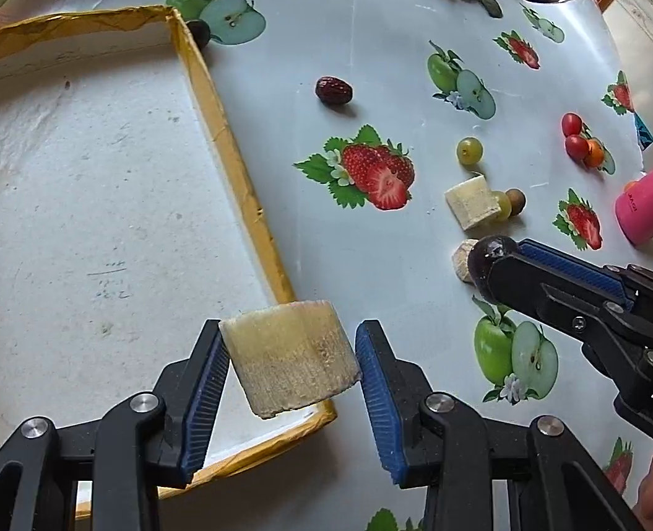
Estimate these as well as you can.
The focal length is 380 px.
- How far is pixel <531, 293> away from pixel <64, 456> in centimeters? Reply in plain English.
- Close to 14.7 cm.
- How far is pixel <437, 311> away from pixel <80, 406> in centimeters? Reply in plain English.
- Close to 21.9 cm.
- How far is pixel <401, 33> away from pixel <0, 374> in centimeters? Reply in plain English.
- Close to 43.0 cm.
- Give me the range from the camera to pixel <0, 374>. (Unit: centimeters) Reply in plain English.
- That's 13.9 cm.
